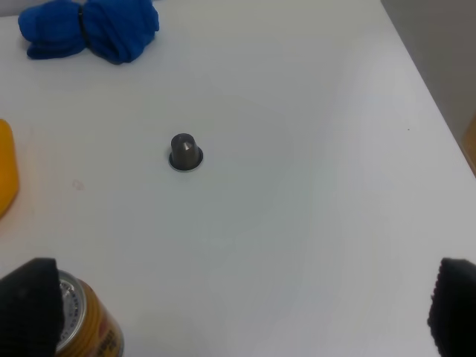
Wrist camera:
> how far forward must the claw go to be level with the gold can at pixel [91, 334]
Reply in plain English.
It's 13.5 cm.
> In the wrist cam, what up/down offset separates the end effector's pointing axis from the gold can at pixel [91, 334]? Reply in plain English.
Roughly 13.0 cm down.
> is the gripper right of the gold can at pixel [91, 334]
Yes or no?
yes
